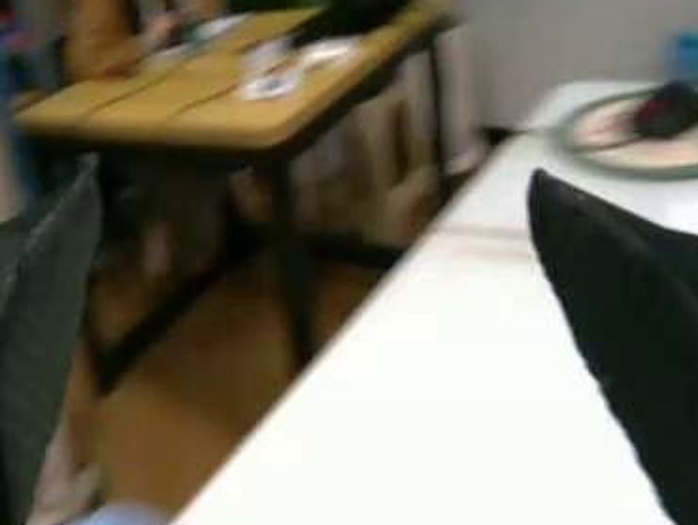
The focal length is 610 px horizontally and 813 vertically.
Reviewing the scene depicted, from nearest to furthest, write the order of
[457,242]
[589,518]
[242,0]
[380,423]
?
[589,518] < [380,423] < [457,242] < [242,0]

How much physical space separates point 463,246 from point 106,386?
158.2cm

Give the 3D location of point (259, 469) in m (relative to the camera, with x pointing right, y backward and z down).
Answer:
(-0.067, -0.456, 0.113)

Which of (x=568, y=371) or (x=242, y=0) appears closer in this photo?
(x=568, y=371)

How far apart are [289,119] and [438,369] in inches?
28.07

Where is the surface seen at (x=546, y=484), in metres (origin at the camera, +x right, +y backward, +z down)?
(0.120, -0.416, 0.103)

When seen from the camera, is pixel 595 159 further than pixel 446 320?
Yes

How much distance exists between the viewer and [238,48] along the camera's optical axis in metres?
1.682

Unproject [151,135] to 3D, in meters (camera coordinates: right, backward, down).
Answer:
(-0.437, -1.299, -0.211)

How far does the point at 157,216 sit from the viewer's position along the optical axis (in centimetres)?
213.0

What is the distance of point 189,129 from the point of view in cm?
123.6

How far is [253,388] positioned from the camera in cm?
185.7

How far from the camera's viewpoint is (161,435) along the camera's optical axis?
1758mm

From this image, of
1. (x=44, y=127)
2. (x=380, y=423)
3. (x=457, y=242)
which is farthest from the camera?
(x=44, y=127)

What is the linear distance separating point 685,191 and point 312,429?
418 millimetres

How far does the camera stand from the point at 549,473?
423mm

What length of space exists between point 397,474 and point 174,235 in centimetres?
188.7

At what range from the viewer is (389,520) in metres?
0.411

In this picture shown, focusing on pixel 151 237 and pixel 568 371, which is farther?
pixel 151 237

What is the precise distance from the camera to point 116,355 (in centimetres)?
195.2

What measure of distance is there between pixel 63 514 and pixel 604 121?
1293 millimetres

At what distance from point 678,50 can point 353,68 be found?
4.509ft

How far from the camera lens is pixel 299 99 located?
1224mm
